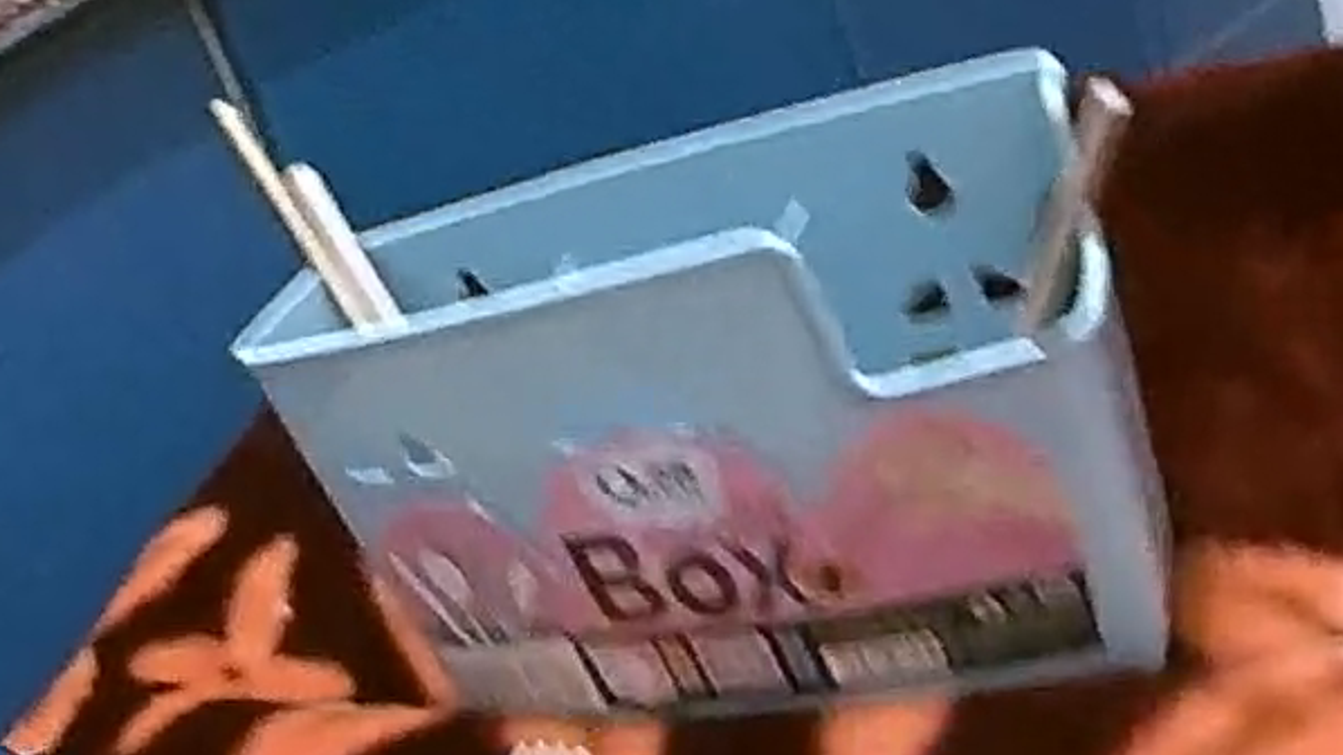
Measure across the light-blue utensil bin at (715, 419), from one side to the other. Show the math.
Physical size ~ 13.3 cm
Edge pixels: (634, 151), (770, 707)
Size in pixels = sqrt((770 - 634)**2 + (707 - 151)**2) = 572 px
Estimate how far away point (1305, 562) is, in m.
0.317
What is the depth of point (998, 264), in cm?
30.7
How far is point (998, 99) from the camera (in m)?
0.282
